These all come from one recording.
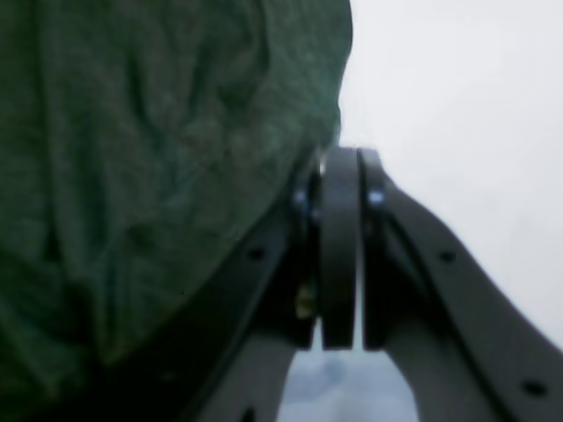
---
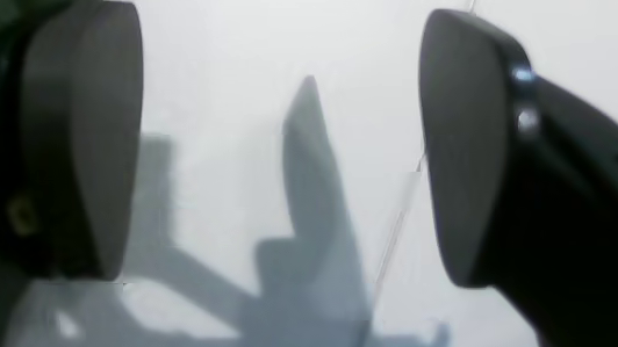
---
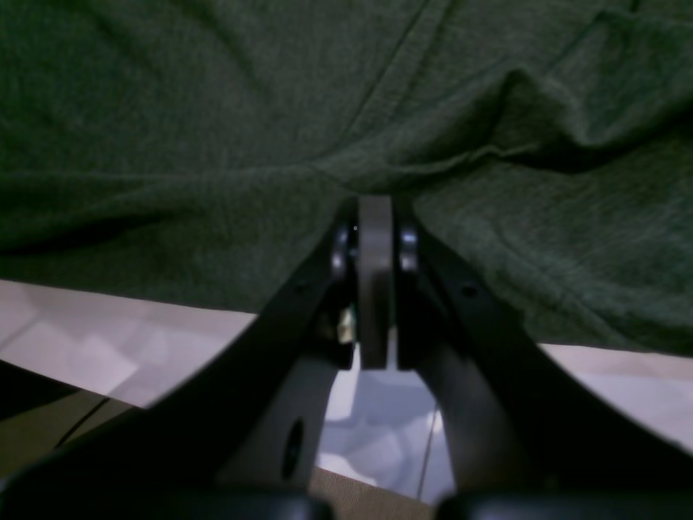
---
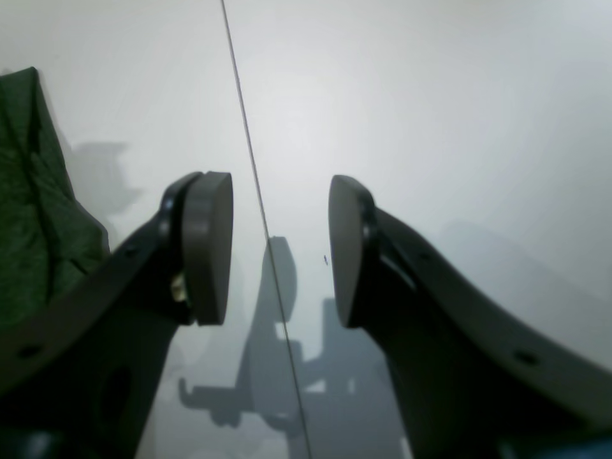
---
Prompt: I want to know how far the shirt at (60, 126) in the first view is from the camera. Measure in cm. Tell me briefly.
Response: Somewhere near 15.7 cm.

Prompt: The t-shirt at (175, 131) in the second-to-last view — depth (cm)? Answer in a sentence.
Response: It's 19.1 cm away.

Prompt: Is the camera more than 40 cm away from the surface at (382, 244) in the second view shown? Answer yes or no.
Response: no

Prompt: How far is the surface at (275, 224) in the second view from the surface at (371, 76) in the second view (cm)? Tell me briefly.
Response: 5.5 cm or so.

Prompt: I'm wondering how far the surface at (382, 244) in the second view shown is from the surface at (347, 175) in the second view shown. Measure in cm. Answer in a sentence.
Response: That's roughly 2.6 cm.

